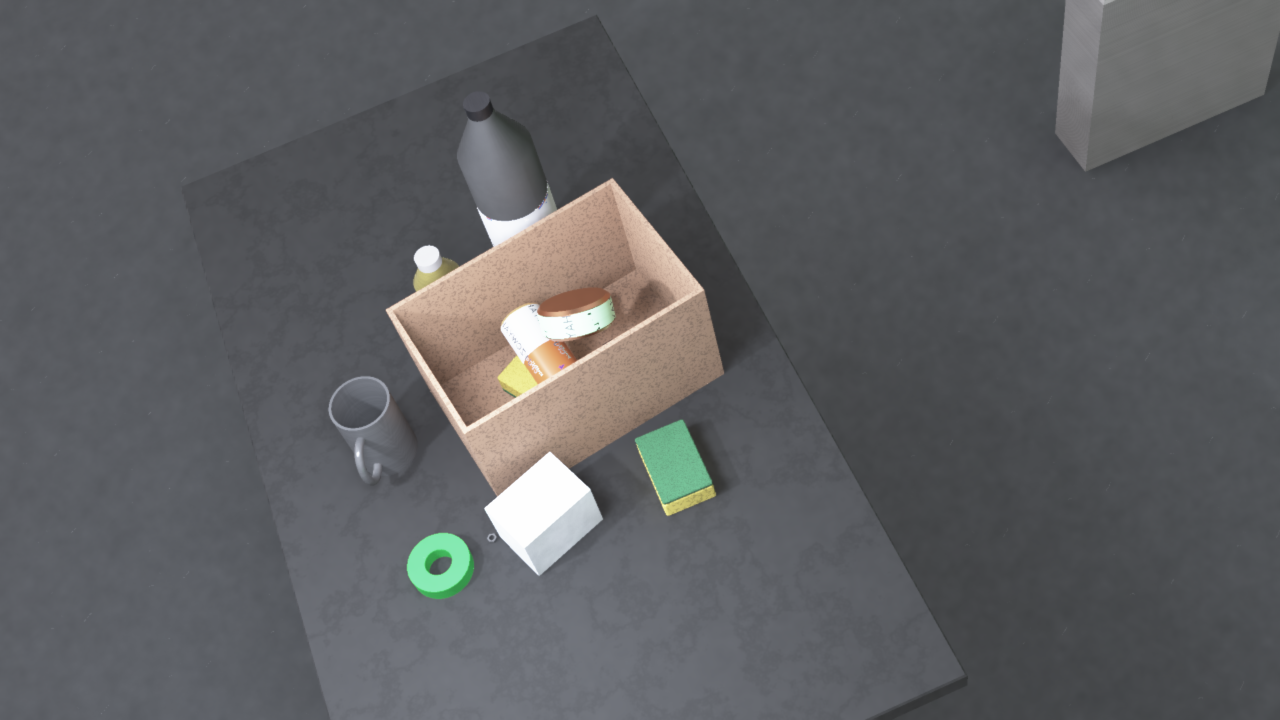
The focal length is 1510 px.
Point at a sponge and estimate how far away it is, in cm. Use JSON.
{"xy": [675, 467], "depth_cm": 167.3}
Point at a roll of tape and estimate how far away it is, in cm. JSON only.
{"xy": [449, 578], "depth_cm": 166.2}
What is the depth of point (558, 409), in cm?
164.0
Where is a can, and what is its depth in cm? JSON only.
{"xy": [576, 314], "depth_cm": 165.5}
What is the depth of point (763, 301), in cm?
263.9
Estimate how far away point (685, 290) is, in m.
1.683
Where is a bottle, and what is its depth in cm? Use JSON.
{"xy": [502, 170], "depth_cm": 168.0}
